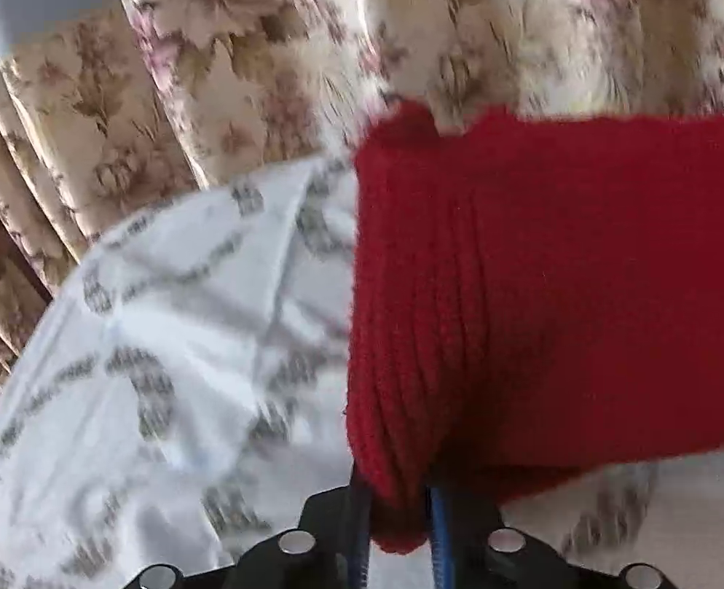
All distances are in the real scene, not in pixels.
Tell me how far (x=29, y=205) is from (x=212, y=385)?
59.7cm

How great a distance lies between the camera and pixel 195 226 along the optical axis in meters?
0.344

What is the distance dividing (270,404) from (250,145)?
1.468 feet

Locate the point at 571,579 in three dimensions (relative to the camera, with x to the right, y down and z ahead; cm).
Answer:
(3.4, 4.6, 5.7)

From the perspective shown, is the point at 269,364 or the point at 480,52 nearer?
the point at 269,364

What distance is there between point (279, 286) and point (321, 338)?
0.057 m

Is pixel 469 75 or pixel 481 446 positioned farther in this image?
pixel 469 75

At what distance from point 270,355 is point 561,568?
0.537 feet

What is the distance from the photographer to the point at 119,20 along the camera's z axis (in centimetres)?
46.2

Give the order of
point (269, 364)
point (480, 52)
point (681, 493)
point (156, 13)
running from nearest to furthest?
point (681, 493) < point (269, 364) < point (156, 13) < point (480, 52)

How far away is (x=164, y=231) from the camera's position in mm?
356

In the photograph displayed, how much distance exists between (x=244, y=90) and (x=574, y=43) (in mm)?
384

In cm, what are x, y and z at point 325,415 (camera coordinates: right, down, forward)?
(-1.4, 4.7, 17.0)

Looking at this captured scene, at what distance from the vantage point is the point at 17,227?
0.552m

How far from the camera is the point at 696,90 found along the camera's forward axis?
1.393ft

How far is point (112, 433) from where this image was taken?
19.6 cm

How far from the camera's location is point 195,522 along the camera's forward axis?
145mm

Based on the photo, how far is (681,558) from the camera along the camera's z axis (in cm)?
9.3

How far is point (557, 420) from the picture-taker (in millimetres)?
114

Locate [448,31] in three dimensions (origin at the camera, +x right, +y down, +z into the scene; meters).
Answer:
(0.088, -0.293, 0.429)

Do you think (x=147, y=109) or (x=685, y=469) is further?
(x=147, y=109)

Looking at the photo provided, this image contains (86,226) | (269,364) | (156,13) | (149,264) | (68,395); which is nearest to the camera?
(269,364)

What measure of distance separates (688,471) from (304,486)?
13.6 cm
